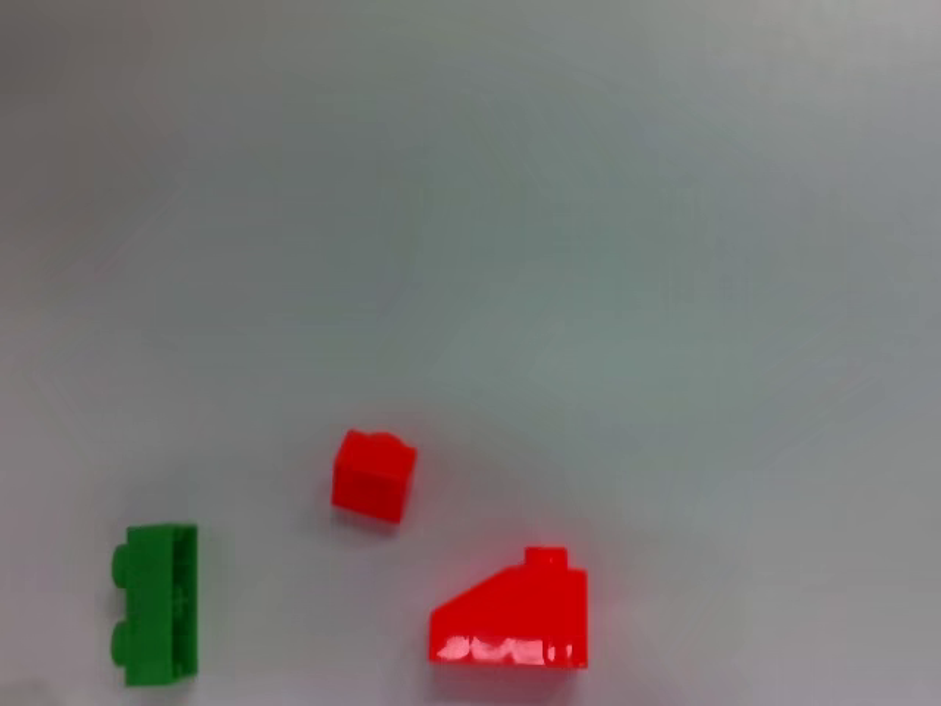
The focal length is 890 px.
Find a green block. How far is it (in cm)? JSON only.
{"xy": [158, 602], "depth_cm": 18.1}
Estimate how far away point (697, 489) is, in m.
0.196
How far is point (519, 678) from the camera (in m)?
0.190
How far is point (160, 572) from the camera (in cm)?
18.2
